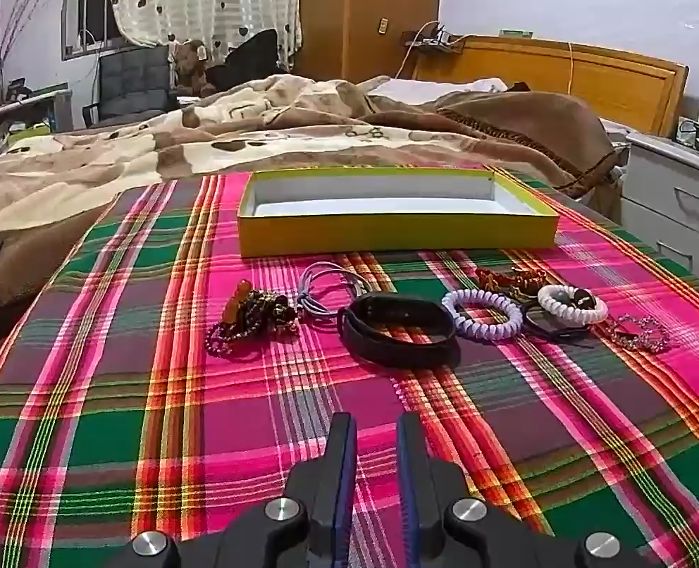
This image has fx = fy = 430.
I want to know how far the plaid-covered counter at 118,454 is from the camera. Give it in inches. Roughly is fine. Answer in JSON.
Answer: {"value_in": 7}
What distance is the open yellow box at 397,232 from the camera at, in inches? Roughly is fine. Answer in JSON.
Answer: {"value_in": 14}
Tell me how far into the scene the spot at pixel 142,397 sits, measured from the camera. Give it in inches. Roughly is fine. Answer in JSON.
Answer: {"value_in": 8}
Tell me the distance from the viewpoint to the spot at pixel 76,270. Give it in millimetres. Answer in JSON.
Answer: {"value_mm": 315}
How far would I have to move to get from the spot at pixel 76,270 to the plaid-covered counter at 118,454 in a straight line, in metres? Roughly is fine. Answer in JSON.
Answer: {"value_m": 0.22}
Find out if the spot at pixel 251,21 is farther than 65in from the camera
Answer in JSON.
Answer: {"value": true}
